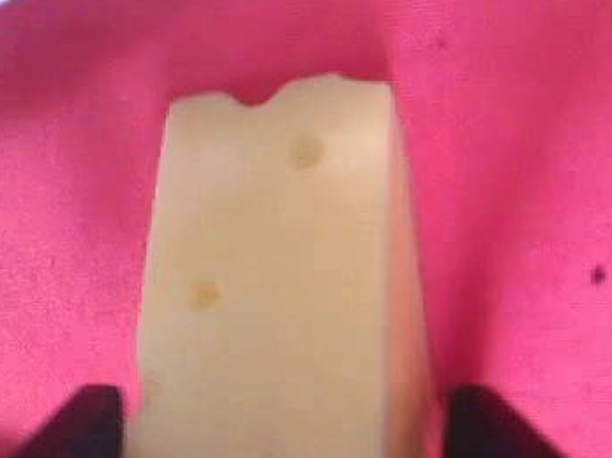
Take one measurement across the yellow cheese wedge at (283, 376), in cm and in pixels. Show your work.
Physical size ~ 3.8 cm
Edge pixels: (139, 358), (427, 394)
Apparent size = sqrt((427 - 139)**2 + (394 - 358)**2) = 290 px
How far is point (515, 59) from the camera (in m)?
0.11
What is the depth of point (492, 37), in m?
0.11
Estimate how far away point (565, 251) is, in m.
0.12
